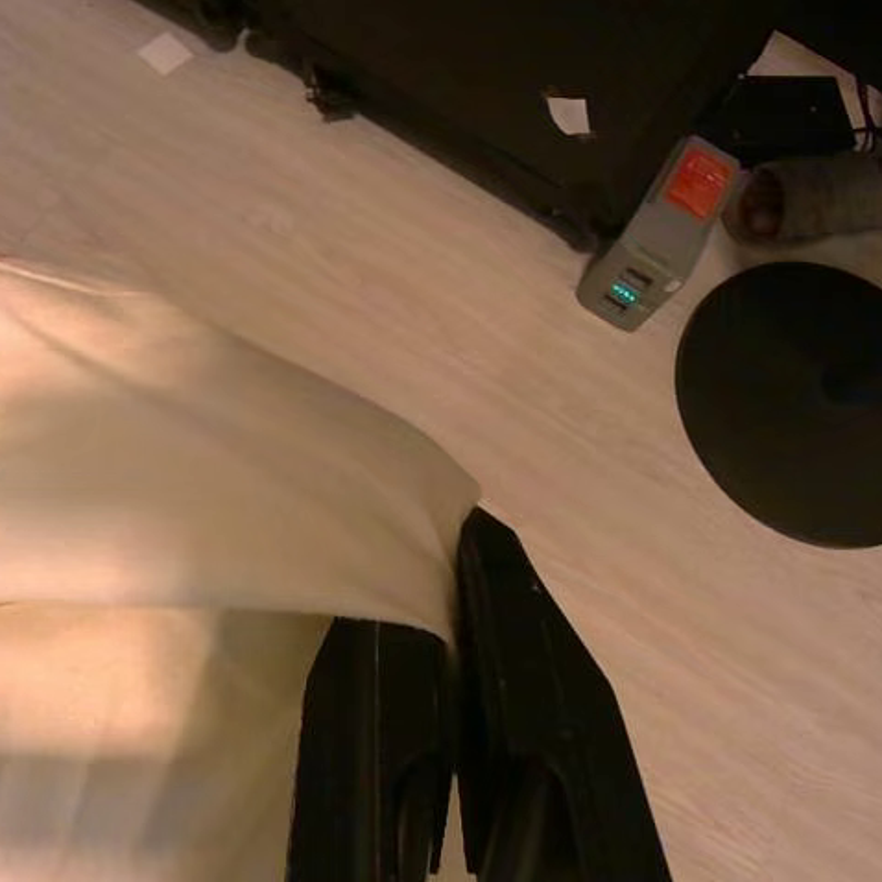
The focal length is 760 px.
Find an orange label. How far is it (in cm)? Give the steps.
Pixel: (698, 185)
Edges: (675, 170), (722, 196)
Span in the image = √((722 − 675)² + (196 − 170)²) = 54 px
True span ≈ 5.1 cm
Depth = focal length × true span / span in the image = 760 × 5.1 / 54 = 71.8 cm
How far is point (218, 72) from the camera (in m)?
0.878
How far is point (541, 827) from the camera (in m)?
0.063
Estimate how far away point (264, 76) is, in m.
0.873
